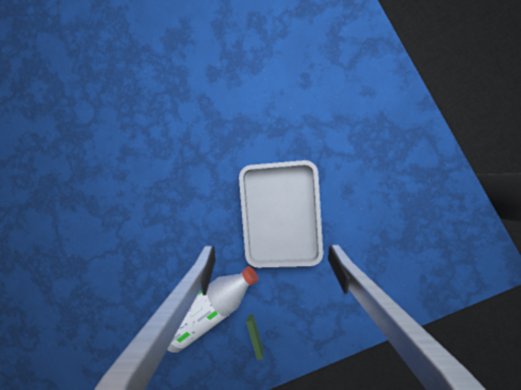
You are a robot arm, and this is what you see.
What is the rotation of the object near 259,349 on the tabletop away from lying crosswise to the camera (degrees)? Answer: 74
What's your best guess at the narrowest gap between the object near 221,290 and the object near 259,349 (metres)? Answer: 0.03
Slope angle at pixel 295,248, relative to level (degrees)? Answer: 0
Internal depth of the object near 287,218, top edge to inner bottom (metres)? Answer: 0.02
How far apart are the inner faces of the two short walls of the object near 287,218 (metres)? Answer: 0.17
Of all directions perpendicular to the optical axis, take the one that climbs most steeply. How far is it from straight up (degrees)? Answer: 82
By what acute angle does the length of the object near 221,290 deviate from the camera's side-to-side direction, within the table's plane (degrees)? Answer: 39
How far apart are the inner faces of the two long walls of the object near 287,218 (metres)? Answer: 0.12
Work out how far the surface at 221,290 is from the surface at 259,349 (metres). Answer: 0.15
